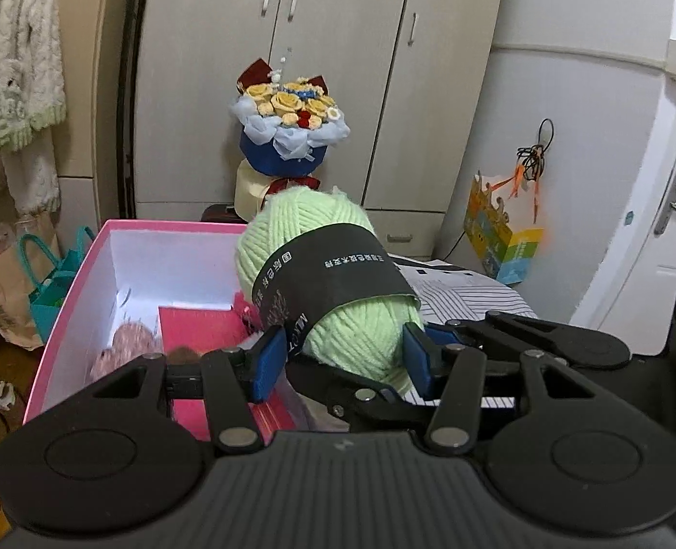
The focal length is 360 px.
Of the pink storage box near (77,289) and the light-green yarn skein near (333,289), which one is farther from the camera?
pink storage box

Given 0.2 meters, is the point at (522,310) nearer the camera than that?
No

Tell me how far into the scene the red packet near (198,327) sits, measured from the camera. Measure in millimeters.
332

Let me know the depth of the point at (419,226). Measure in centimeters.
127.6

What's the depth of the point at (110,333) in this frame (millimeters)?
330

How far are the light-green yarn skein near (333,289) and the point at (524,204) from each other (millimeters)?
863

